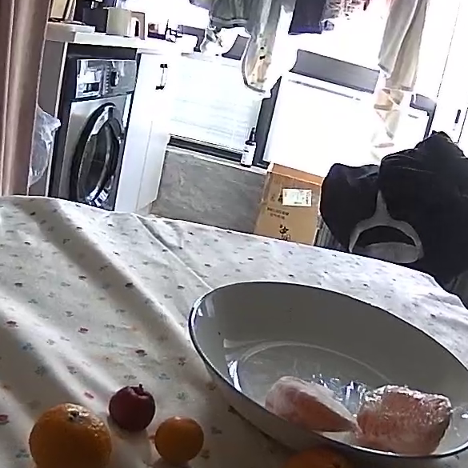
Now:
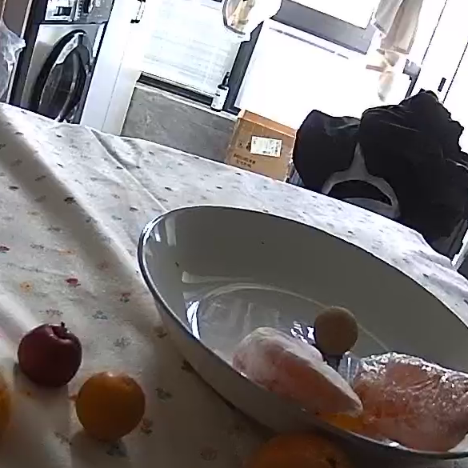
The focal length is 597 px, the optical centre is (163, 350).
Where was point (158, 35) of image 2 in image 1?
[182, 98]
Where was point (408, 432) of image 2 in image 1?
[396, 443]
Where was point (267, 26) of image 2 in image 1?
[285, 79]
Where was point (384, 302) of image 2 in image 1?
[388, 344]
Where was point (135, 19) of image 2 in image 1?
[159, 85]
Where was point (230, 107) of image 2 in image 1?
[258, 162]
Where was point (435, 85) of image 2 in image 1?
[451, 118]
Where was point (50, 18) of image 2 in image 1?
[80, 95]
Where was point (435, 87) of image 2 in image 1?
[451, 121]
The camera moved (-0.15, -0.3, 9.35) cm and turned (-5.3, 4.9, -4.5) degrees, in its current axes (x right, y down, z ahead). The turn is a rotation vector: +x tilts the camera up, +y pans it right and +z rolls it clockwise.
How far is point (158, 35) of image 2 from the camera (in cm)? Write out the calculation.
In image 1: (182, 98)
Lens distortion: too large to triangulate
Estimated depth ≈ 260.6 cm
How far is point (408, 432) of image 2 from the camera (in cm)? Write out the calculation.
In image 1: (396, 443)
Lens distortion: too large to triangulate
Estimated depth ≈ 22.7 cm
